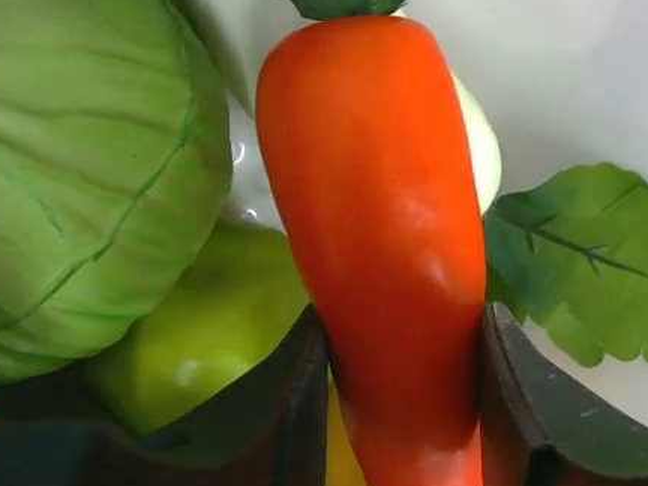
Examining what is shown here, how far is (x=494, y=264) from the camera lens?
0.22m

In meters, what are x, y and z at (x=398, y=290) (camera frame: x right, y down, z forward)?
(0.014, 0.009, 0.117)

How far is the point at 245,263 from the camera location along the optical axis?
181mm

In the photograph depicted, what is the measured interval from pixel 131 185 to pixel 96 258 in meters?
0.01

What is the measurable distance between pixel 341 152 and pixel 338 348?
0.04 meters

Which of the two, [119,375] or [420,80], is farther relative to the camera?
[119,375]

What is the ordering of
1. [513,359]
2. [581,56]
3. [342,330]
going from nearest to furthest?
[513,359]
[342,330]
[581,56]

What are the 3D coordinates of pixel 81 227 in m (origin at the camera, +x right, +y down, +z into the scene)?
(-0.044, -0.003, 0.125)

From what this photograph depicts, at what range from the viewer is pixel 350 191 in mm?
112

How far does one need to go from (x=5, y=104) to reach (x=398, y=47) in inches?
2.64

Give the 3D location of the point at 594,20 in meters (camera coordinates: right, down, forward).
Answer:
(0.065, -0.053, 0.146)

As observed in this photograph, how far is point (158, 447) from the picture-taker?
74 millimetres

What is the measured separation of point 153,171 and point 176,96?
0.053ft

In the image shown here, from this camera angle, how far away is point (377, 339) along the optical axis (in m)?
0.12

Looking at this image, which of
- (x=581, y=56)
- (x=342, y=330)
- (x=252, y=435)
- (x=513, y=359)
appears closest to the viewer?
(x=252, y=435)

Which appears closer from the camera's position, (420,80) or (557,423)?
(557,423)

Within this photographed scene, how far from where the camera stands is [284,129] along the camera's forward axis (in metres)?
0.12

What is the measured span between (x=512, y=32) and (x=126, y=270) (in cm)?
12.0

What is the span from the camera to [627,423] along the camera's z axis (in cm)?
7.6

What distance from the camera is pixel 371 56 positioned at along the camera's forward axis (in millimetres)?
108

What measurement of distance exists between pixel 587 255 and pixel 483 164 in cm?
5.4

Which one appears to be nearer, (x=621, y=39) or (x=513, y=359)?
(x=513, y=359)

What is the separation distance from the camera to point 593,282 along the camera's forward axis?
20.5 cm
